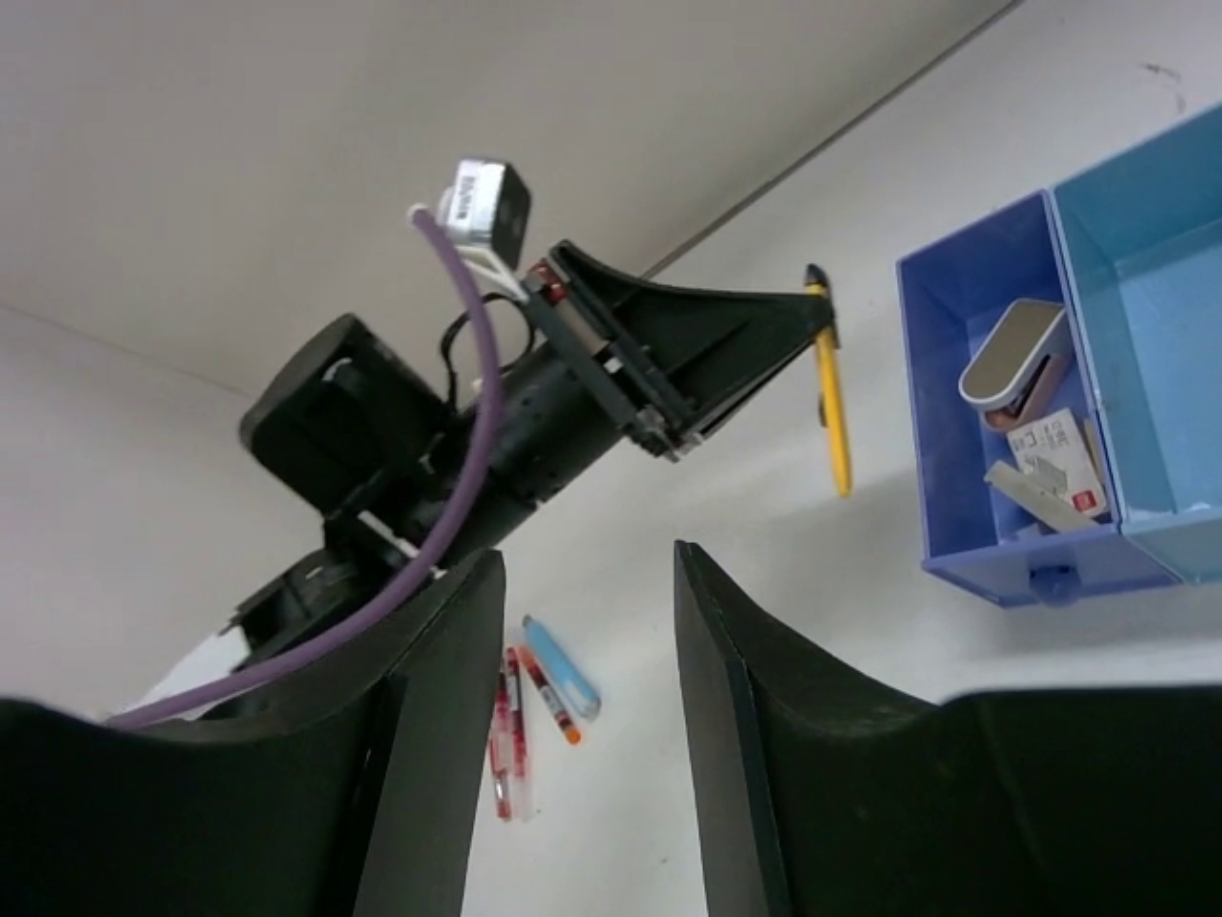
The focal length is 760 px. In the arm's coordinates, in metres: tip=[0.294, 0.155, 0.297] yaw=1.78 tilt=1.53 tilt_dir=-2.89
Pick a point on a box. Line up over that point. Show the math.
Box: pixel (1032, 570)
Where the gripper would land: (1131, 779)
Gap right in the picture ≈ 0.008 m (as if seen from straight overhead; perspective puts the point's pixel left of the landing spot)
Gap up in the picture ≈ 0.072 m
Picture right, in the arm's axes = (cos(yaw), sin(yaw)) = (cos(1.78), sin(1.78)) = (-0.208, 0.978)
Picture up, in the arm's axes = (-sin(yaw), cos(yaw)) = (-0.978, -0.208)
Move = gap right × picture right + gap up × picture up = 0.008 × (-0.208, 0.978) + 0.072 × (-0.978, -0.208) = (-0.072, -0.007) m
New position = tip + move = (0.294, 0.155) + (-0.072, -0.007) = (0.222, 0.148) m
Length of the move = √((-0.072)² + (-0.007)²) = 0.072 m
Lined up to begin with (within 0.02 m)? 0.072 ≥ 0.02, so no
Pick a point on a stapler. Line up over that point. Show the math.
Stapler: pixel (1012, 362)
Where the gripper would land: (1131, 779)
Gap right in the picture ≈ 0.032 m (as if seen from straight overhead; perspective puts the point's pixel left of the landing spot)
Gap up in the picture ≈ 0.172 m
Picture right, in the arm's axes = (cos(yaw), sin(yaw)) = (cos(1.78), sin(1.78)) = (-0.208, 0.978)
Picture up, in the arm's axes = (-sin(yaw), cos(yaw)) = (-0.978, -0.208)
Move = gap right × picture right + gap up × picture up = 0.032 × (-0.208, 0.978) + 0.172 × (-0.978, -0.208) = (-0.175, -0.004) m
New position = tip + move = (0.294, 0.155) + (-0.175, -0.004) = (0.119, 0.151) m
Length of the move = √((-0.175)² + (-0.004)²) = 0.175 m
Lined up to begin with (within 0.02 m)? 0.175 ≥ 0.02, so no
